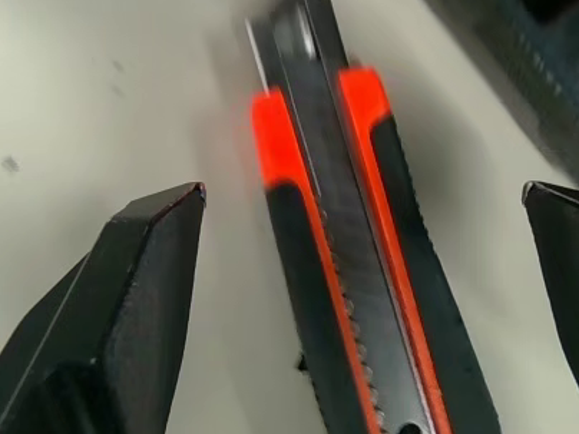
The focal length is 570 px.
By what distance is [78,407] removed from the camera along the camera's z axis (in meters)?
0.065

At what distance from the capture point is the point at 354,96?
108mm

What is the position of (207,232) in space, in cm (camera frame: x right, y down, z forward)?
(-1.6, 0.3, 11.5)

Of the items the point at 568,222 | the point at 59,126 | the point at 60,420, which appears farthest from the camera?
the point at 59,126

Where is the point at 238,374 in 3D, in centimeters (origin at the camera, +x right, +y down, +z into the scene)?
(-1.0, 3.1, 11.6)

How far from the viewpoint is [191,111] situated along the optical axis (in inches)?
4.49

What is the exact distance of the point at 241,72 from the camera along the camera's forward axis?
0.374 feet

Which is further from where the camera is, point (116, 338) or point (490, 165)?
point (490, 165)

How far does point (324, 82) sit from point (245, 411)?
6.7 centimetres

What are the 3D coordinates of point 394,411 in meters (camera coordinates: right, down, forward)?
(0.020, 0.036, 0.107)

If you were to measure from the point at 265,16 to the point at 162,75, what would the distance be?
24 mm

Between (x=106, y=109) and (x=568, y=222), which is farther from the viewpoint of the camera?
(x=106, y=109)

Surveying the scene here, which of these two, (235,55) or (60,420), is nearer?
(60,420)

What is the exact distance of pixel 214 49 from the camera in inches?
4.47

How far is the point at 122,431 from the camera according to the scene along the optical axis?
0.069 m

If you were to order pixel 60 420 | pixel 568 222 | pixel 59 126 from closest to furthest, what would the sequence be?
pixel 60 420
pixel 568 222
pixel 59 126

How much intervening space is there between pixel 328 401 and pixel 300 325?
0.049 ft

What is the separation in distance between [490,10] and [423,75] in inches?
0.83

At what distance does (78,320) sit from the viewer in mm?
67

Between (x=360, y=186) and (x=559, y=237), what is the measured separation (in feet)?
0.119

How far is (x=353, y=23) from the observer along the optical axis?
113mm

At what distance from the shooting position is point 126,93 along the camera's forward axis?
0.372 ft

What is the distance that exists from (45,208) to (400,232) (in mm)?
69
